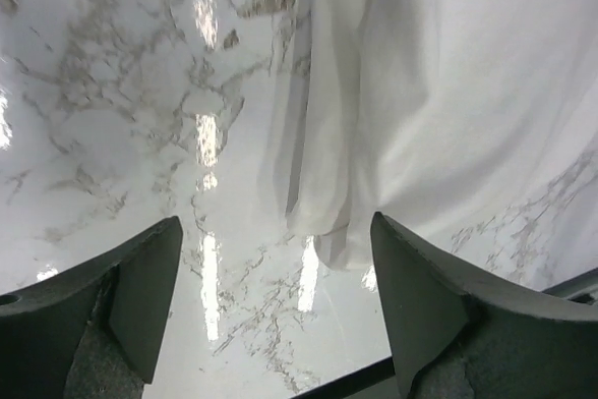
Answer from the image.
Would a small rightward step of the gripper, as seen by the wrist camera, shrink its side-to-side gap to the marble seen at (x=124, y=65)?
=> no
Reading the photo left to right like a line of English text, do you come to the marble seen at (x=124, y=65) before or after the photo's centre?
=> before
